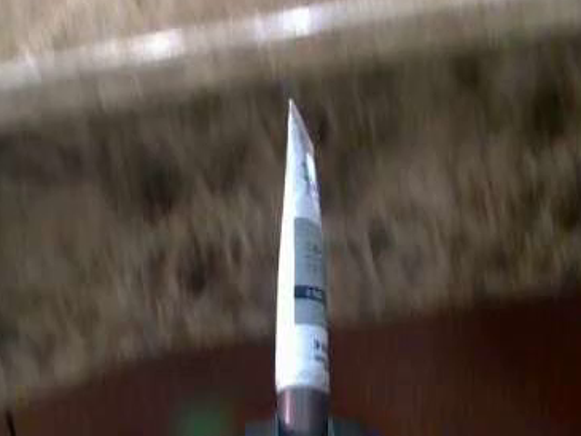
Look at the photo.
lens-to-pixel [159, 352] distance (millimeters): 488
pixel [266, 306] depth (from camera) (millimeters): 459
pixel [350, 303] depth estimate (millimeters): 462
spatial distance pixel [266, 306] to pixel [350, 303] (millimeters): 75
